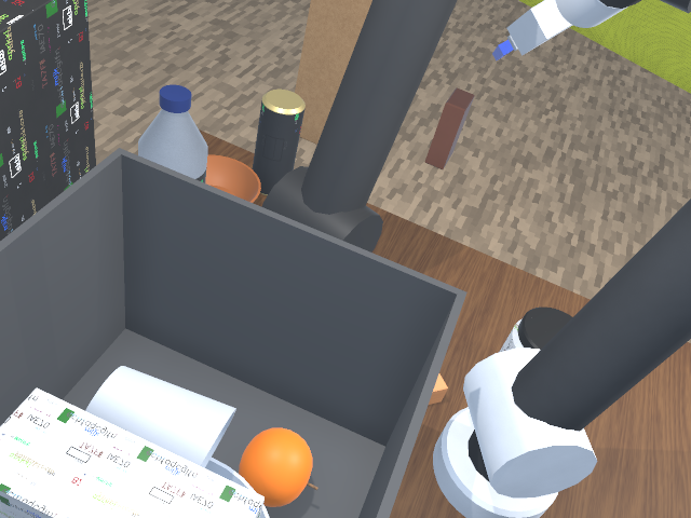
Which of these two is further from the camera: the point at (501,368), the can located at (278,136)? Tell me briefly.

the can located at (278,136)

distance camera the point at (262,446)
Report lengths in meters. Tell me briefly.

Roughly 0.552 meters from the viewpoint.

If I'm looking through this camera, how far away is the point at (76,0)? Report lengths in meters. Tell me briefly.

Somewhere near 0.563 meters.

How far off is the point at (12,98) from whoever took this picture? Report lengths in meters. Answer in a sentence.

The depth is 0.519 meters.

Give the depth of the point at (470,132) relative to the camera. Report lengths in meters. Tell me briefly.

Looks like 2.378 meters.

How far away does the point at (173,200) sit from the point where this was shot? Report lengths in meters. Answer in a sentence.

I'd estimate 0.548 meters.

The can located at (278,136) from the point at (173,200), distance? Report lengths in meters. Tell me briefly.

Looks like 0.296 meters.

